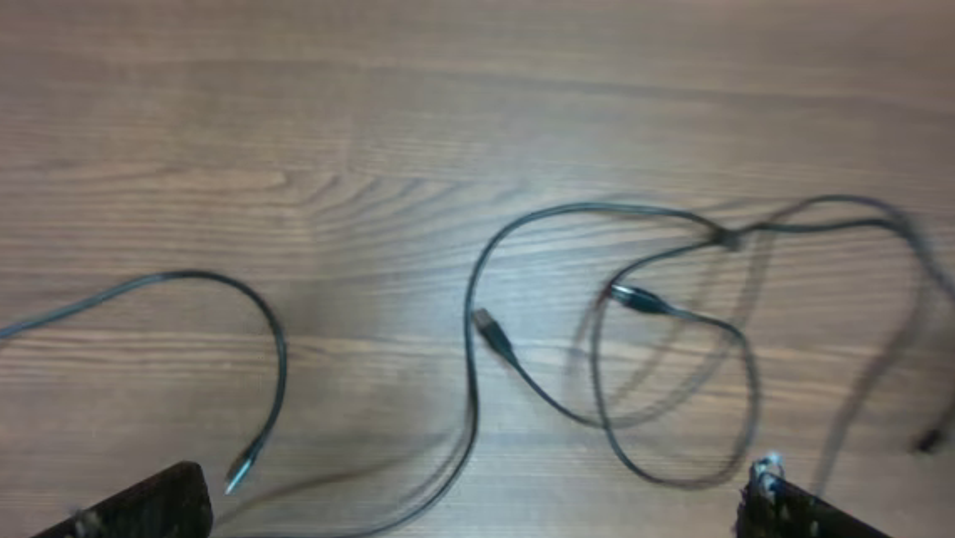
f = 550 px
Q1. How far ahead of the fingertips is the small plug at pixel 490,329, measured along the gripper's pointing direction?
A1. 30.1 cm forward.

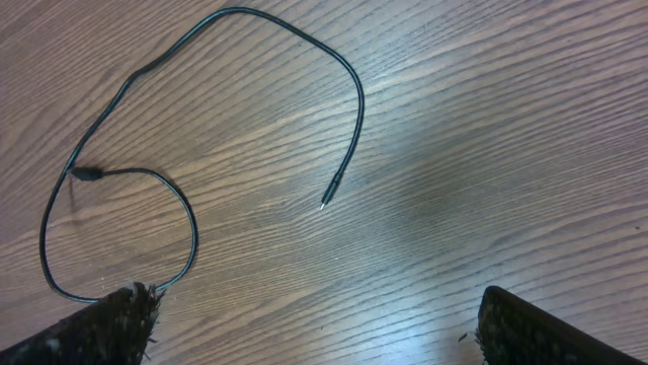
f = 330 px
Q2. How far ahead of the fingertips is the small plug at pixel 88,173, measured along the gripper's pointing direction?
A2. 25.6 cm forward.

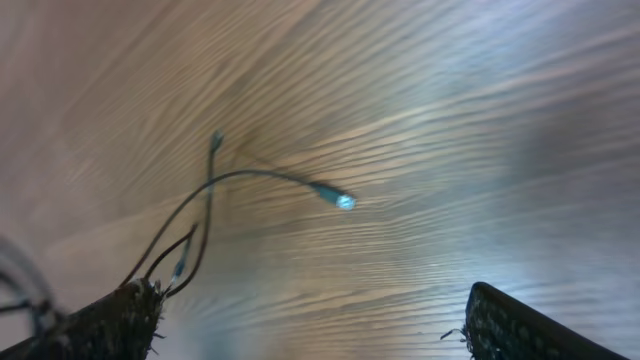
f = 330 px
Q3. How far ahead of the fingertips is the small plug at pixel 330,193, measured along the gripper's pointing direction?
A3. 22.4 cm forward.

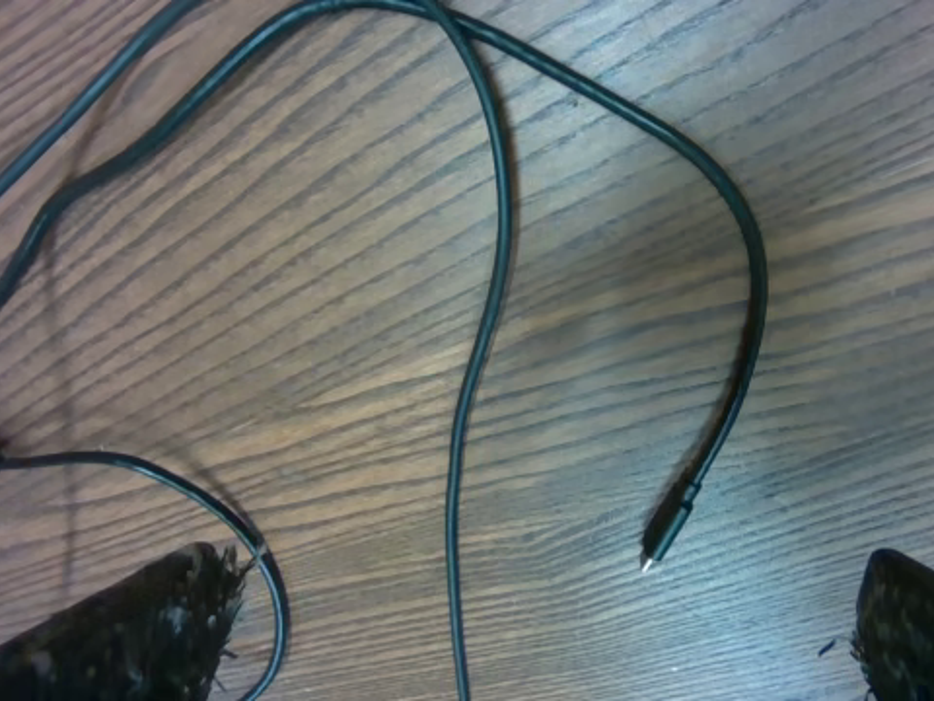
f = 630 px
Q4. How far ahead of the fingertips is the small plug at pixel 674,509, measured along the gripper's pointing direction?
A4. 9.2 cm forward.

